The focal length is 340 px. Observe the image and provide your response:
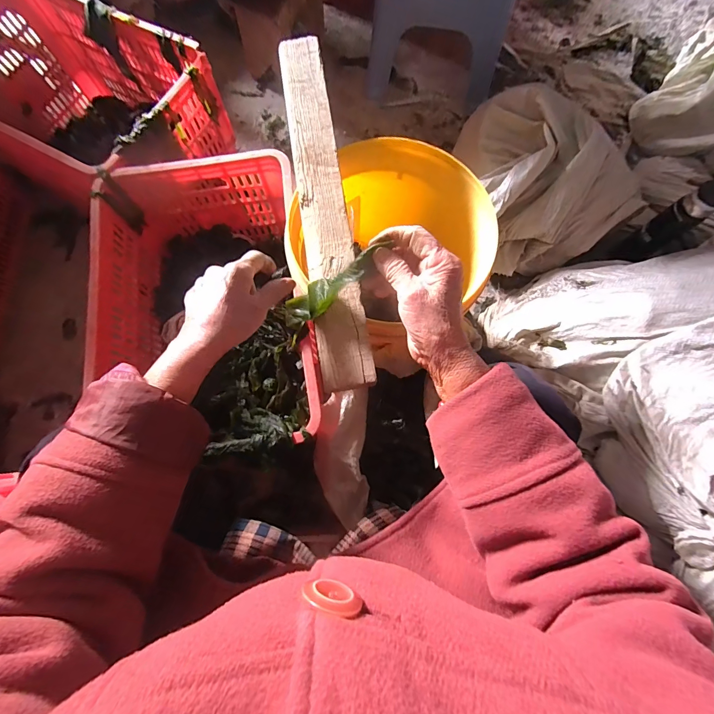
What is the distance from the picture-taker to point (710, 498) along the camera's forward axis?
1.769 ft

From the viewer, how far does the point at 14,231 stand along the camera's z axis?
87.9 cm

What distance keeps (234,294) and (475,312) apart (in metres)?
0.689

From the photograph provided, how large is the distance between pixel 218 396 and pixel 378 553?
0.421 metres

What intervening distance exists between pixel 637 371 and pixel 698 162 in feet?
2.308

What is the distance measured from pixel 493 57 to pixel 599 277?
0.669m

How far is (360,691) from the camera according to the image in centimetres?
12.7

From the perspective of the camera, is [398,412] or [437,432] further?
[398,412]

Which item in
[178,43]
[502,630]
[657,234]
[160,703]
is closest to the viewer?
[160,703]

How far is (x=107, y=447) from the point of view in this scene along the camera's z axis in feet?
0.862

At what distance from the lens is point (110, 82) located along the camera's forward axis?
933 mm

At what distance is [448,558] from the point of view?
0.345 m

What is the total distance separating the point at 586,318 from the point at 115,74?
132.4 cm

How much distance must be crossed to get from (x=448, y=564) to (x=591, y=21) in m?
1.731

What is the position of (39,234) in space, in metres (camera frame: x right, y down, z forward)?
(-0.862, -0.333, 0.916)

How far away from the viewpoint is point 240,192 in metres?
0.700

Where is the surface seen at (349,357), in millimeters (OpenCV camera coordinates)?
(-9, 0, 404)

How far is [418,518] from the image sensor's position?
0.375 metres

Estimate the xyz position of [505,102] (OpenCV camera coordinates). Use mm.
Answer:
(356, -611, 817)

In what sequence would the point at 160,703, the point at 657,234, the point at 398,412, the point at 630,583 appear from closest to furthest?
1. the point at 160,703
2. the point at 630,583
3. the point at 398,412
4. the point at 657,234

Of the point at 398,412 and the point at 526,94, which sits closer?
the point at 398,412

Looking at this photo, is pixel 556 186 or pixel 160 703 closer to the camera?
pixel 160 703

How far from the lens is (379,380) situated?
56.8 cm
